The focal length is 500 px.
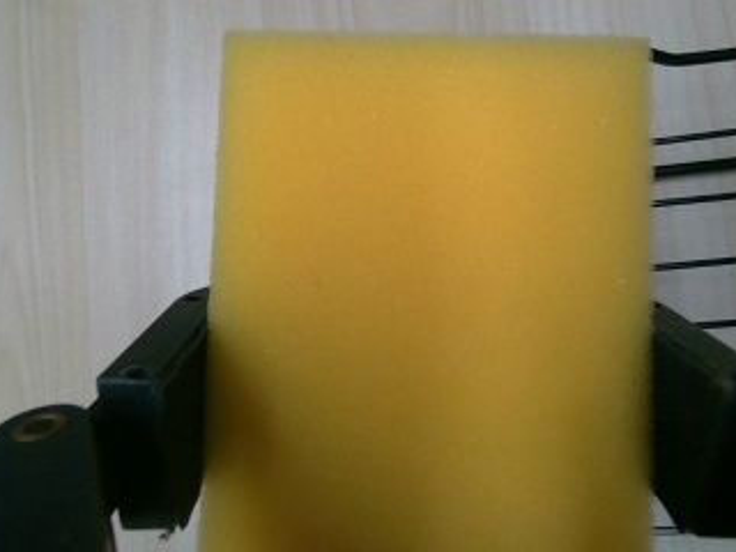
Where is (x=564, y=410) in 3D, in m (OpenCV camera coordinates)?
(0.028, 0.019, 0.072)

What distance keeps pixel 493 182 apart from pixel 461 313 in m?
0.019

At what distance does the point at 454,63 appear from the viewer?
0.237 feet

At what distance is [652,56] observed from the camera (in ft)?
0.586

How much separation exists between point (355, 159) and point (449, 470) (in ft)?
0.153

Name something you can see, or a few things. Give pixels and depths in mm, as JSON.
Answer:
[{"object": "sponge", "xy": [428, 286], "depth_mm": 72}]

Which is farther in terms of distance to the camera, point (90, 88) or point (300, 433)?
point (90, 88)

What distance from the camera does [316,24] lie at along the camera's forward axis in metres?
0.198

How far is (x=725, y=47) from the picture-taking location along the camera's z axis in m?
0.175

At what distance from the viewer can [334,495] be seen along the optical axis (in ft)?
0.235

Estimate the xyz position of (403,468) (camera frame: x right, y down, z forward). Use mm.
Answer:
(5, 27, 71)

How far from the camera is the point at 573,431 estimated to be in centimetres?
7.2

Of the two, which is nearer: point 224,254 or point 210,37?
point 224,254

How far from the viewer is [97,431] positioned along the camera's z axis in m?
0.063

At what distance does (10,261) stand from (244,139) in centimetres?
18.8

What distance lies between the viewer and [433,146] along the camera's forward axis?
7.2 centimetres

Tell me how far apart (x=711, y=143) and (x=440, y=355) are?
0.521ft
